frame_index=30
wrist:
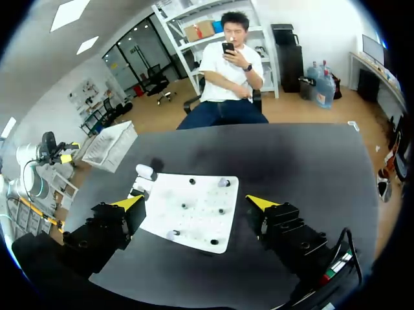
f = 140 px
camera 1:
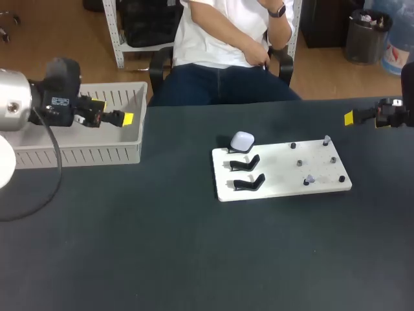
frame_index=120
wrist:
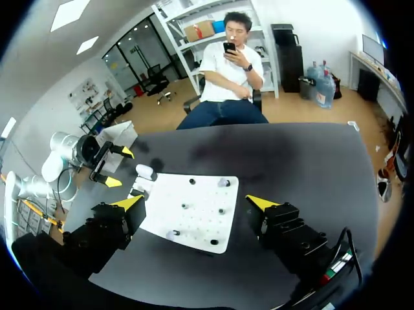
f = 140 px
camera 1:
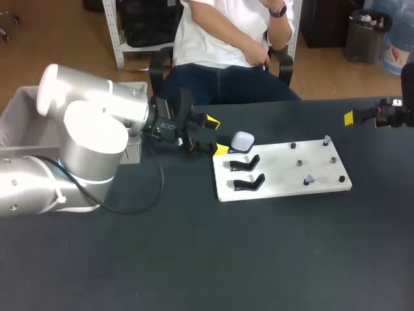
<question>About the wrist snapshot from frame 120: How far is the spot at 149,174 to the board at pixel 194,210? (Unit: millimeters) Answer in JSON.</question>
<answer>{"result_mm": 151}</answer>
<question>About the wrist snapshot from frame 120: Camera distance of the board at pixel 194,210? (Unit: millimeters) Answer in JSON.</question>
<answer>{"result_mm": 263}</answer>
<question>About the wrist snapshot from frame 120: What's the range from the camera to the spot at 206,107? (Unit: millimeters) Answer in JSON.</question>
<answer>{"result_mm": 949}</answer>
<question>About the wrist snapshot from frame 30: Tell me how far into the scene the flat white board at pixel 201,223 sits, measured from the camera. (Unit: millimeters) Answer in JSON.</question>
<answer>{"result_mm": 238}</answer>
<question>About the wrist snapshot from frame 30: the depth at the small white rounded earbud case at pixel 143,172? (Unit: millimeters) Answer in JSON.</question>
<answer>{"result_mm": 341}</answer>
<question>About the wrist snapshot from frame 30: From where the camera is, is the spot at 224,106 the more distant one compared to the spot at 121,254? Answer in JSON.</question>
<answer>{"result": true}</answer>
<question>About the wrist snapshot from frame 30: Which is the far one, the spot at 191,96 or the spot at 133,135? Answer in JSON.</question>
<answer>{"result": "spot at 191,96"}</answer>
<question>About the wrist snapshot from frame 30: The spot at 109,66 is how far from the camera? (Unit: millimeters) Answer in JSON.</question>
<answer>{"result_mm": 3504}</answer>
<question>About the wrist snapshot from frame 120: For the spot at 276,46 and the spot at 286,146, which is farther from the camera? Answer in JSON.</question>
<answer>{"result": "spot at 276,46"}</answer>
